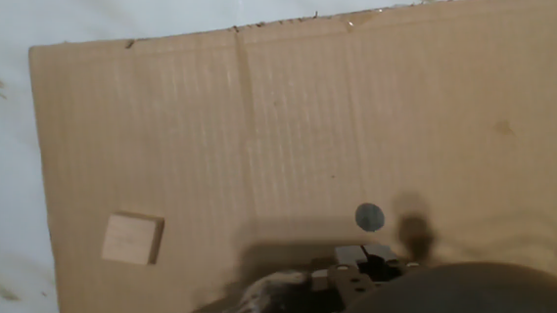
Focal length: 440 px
Q1. how far away is the surface at (232, 138) from the camera in this shot
In cm, please. Digits only.
A1. 33.2

Q2. the depth at the surface at (110, 14), in cm? Digits only.
A2. 33.5

Q3. distance the surface at (244, 129) and the surface at (110, 14)
In cm, please. Digits only.
A3. 13.2

Q4. Where along the depth axis is the surface at (533, 263), counting from the camera, in cm? Digits only.
A4. 33.7

